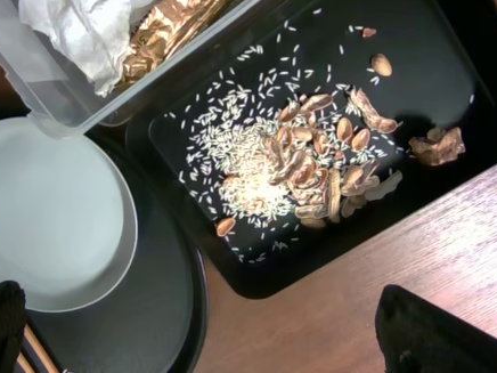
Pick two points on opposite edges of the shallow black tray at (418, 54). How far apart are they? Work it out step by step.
Real size ~ 29.3 cm
Edge pixels: (169, 201), (495, 8)
Apparent size = sqrt((495 - 169)**2 + (201 - 8)**2) = 379 px
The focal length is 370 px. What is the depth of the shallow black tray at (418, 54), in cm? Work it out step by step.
Depth = focal length * real size / apparent size = 370 * 29.3 / 379 = 28.6 cm
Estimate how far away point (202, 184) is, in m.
0.342
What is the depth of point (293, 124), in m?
0.325
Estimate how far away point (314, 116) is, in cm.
32.0
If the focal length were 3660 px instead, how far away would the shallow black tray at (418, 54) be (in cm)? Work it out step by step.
Depth = focal length * real size / apparent size = 3660 * 29.3 / 379 = 282.9 cm
